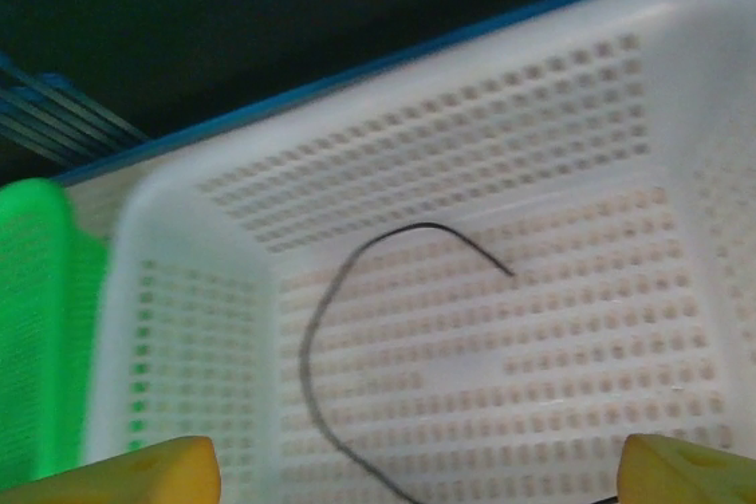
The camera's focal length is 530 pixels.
Q: Which way should a virtual pan shift the view, left or right, so that the white basket at pixel (632, 142) drifts toward the edge?
A: left
Q: To drag the green basket at pixel (66, 275) toward the centre of the photo, which way should it be pulled, left or right?
A: right
